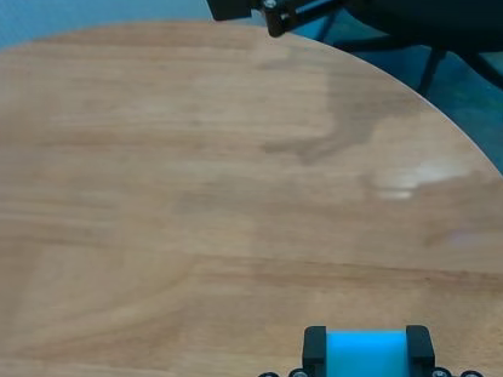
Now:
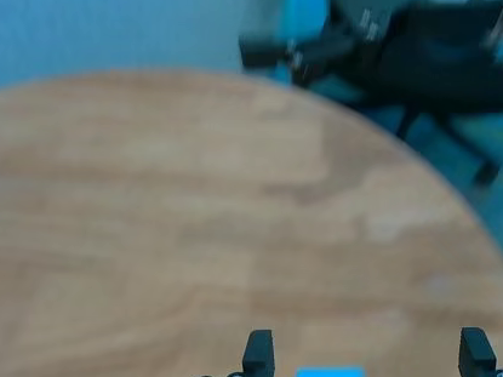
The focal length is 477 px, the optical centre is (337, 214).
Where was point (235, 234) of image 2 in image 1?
[235, 199]
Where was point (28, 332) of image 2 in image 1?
[28, 310]
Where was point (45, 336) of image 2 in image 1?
[45, 313]
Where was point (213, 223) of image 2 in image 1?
[212, 188]
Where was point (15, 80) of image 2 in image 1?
[11, 42]
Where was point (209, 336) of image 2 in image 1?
[209, 309]
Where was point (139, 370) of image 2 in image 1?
[140, 346]
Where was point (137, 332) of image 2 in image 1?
[136, 307]
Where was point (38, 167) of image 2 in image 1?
[31, 136]
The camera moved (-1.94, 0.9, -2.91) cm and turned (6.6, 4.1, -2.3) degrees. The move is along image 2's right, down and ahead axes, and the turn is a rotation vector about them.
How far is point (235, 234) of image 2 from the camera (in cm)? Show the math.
In image 1: (235, 199)
Lens distortion: small
With the camera's turn undone = (235, 199) rotated by (-6.6, -4.1, 2.3) degrees = (198, 249)
Parallax in x = 198 − 235 = -37 px
Pixels from centre = 198 − 337 = -139 px
Depth = (focal length × move right − pixels from centre × move ahead) / parallax = (477 × (-1.94) − (-139) × (-2.91)) / (-37) = (-925.38 − 404.49) / (-37) = -1329.87 / (-37) = 35.9 cm
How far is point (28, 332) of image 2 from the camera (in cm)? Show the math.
In image 1: (28, 310)
Lens distortion: small
With the camera's turn undone = (28, 310) rotated by (-6.6, -4.1, 2.3) degrees = (-39, 361)
Parallax in x = -39 − 28 = -67 px
Pixels from centre = -39 − 337 = -376 px
Depth = (focal length × move right − pixels from centre × move ahead) / parallax = (477 × (-1.94) − (-376) × (-2.91)) / (-67) = (-925.38 − 1094.16) / (-67) = -2019.54 / (-67) = 30.1 cm
